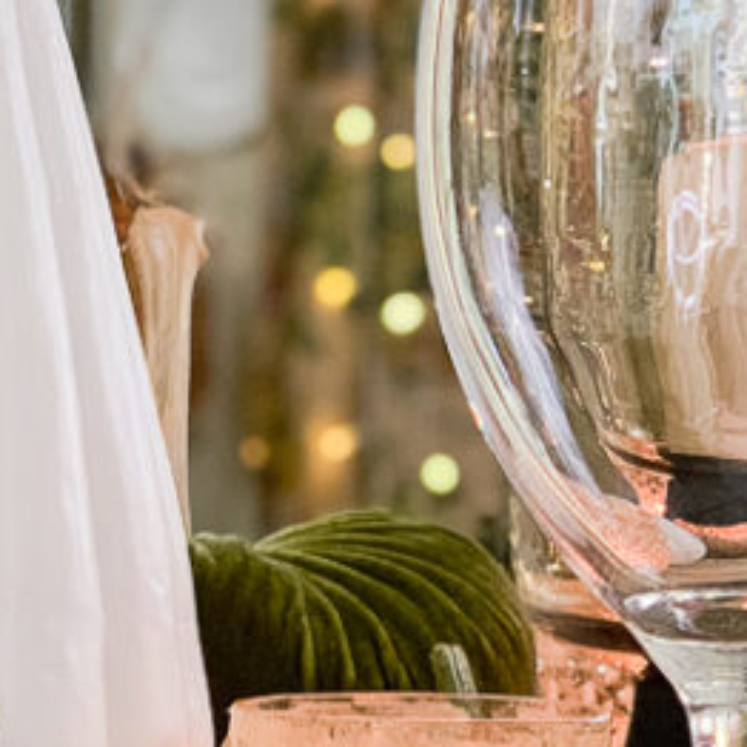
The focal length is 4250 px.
Q: Which is closer to where the photo was taken from, the spot at pixel column 654, row 212 or the green velvet pumpkin at column 354, row 611?
A: the spot at pixel column 654, row 212
Q: Can you estimate how far the spot at pixel column 67, row 203 is from the green velvet pumpkin at column 354, row 611?
A: approximately 12.9 centimetres
Q: The spot at pixel column 745, row 195 to the spot at pixel column 654, row 212, how far?
A: approximately 1.6 centimetres
Q: which of the spot at pixel column 306, row 583 and the spot at pixel column 745, row 195 does the camera see from farther away
A: the spot at pixel column 306, row 583
Q: What's the z-distance of the spot at pixel column 67, row 203 from the camera?
A: approximately 93.4 centimetres
